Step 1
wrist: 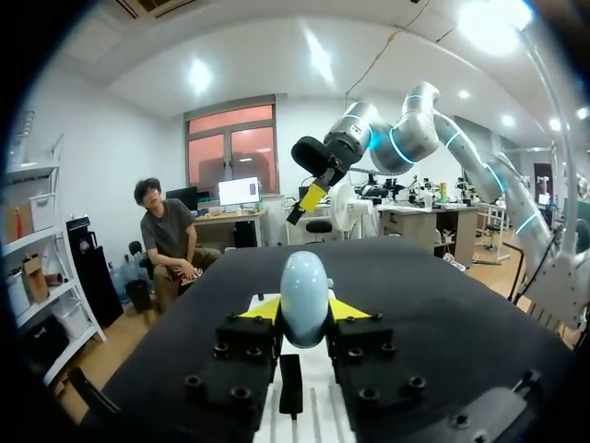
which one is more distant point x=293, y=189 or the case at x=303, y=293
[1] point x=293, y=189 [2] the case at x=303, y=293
[1] point x=293, y=189

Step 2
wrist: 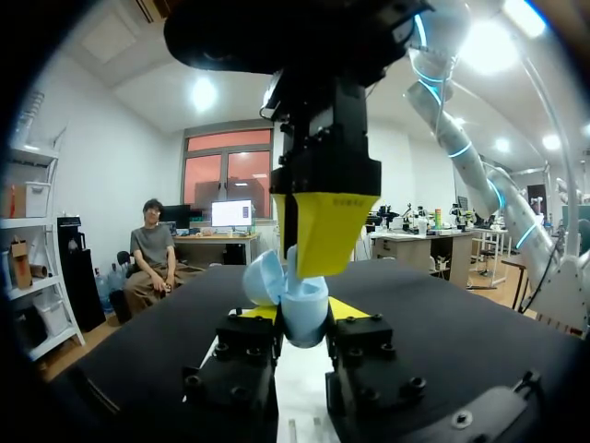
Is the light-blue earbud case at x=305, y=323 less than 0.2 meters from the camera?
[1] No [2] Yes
[2] Yes

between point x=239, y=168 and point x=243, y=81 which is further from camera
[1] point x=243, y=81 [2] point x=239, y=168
[2] point x=239, y=168

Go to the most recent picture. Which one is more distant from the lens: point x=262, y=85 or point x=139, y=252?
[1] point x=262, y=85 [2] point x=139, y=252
[1] point x=262, y=85

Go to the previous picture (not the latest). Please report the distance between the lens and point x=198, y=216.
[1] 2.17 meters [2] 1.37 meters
[1] 2.17 meters

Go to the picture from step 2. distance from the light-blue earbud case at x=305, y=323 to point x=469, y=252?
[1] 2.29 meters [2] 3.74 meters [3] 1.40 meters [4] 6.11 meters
[1] 2.29 meters

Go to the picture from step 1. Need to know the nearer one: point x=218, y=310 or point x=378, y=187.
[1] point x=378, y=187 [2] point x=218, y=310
[2] point x=218, y=310

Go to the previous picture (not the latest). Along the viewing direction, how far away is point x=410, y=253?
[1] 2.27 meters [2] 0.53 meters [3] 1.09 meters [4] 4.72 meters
[2] 0.53 meters

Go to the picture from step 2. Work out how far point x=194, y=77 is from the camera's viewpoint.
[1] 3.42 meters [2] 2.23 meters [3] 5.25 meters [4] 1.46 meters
[4] 1.46 meters

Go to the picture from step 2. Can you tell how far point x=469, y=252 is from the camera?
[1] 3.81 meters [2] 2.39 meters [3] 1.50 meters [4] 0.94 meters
[3] 1.50 meters

